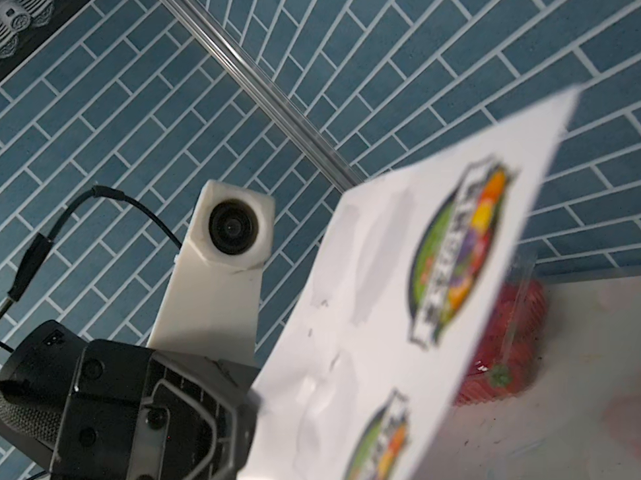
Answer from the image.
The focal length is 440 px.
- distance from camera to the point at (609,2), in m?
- 0.475 m
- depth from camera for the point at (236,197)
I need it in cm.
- 18.6 cm
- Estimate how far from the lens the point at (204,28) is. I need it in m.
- 0.830 m
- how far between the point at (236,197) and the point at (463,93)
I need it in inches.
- 19.9 in
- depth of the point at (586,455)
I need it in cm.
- 45.7 cm
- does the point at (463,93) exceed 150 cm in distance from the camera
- no
